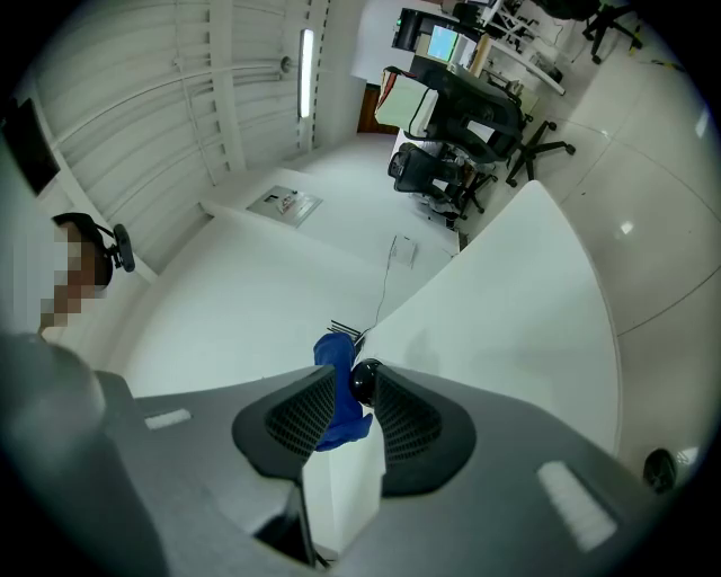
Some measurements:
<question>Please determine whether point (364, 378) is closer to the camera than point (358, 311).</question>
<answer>yes</answer>
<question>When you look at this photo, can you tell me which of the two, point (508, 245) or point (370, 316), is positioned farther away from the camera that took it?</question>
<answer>point (370, 316)</answer>
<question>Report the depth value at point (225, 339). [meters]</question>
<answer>1.01 m</answer>
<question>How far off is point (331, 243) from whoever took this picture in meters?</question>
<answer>1.31 m</answer>
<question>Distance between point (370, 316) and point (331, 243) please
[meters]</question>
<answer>0.63 m</answer>
